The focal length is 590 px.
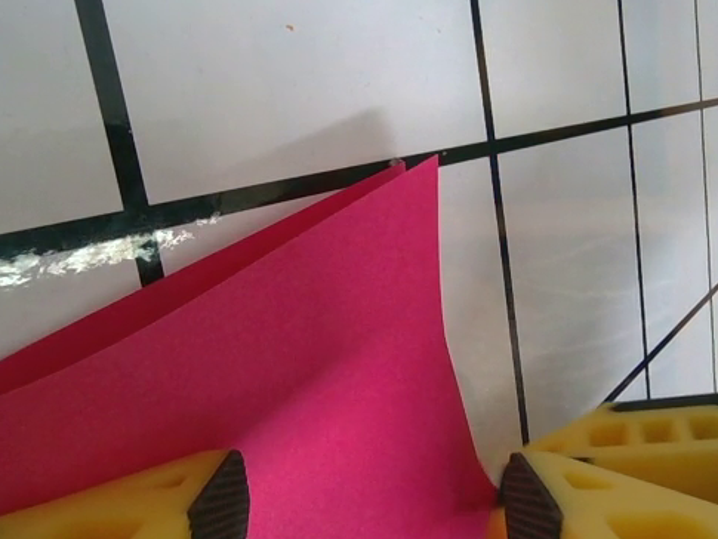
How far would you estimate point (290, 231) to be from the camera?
0.356 feet

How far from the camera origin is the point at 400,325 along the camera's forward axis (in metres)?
0.13

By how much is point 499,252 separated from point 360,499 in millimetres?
75

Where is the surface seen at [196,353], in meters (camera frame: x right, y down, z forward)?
(-0.025, 0.013, 0.091)

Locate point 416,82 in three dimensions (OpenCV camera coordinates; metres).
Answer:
(0.013, -0.043, 0.133)

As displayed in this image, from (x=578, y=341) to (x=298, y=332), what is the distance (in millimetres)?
125

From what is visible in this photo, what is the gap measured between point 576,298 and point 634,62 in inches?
4.03

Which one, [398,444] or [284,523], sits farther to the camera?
[398,444]

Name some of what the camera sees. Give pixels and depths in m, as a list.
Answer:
- paper (324, 394): 0.113 m

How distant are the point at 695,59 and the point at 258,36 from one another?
26.4cm

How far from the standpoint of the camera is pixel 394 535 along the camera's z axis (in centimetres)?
13.1

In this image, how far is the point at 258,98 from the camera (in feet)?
0.34

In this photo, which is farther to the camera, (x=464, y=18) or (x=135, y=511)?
(x=464, y=18)

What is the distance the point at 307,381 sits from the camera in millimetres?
108

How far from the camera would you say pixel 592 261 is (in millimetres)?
203

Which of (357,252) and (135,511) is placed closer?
(135,511)

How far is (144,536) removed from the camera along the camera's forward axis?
0.07m

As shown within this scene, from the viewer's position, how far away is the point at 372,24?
123 mm
